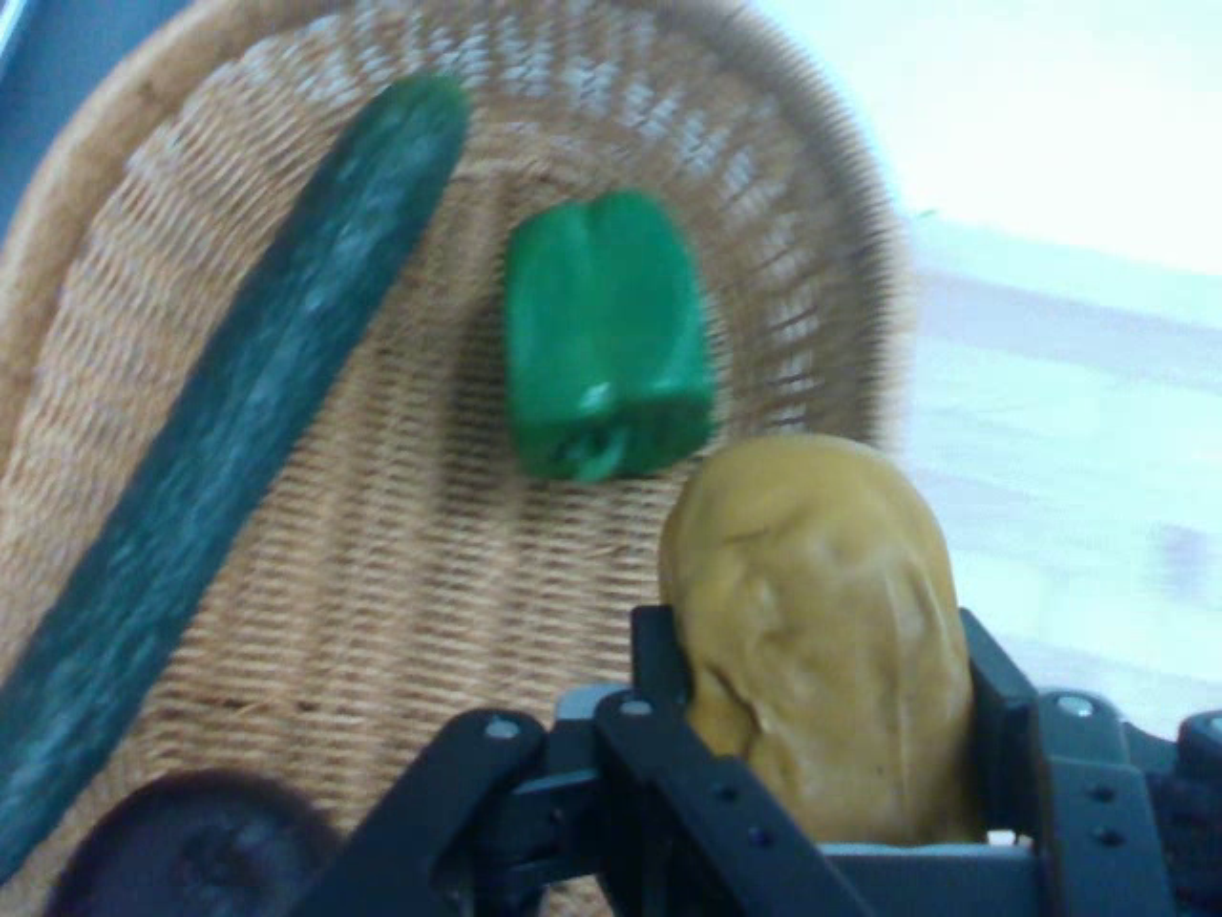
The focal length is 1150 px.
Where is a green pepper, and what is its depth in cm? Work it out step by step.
Location: (608, 367)
Endpoints: (583, 202), (622, 474)
Size in pixels = √((622 − 583)² + (474 − 202)²) = 275 px
Physical size ≈ 8.4 cm
Distance = focal length × physical size ÷ size in pixels = 1150 × 8.4 ÷ 275 = 35.1 cm
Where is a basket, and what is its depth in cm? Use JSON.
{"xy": [409, 583], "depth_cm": 37.7}
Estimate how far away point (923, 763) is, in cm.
14.3
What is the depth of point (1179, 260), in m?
0.410
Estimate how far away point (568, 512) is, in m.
0.381
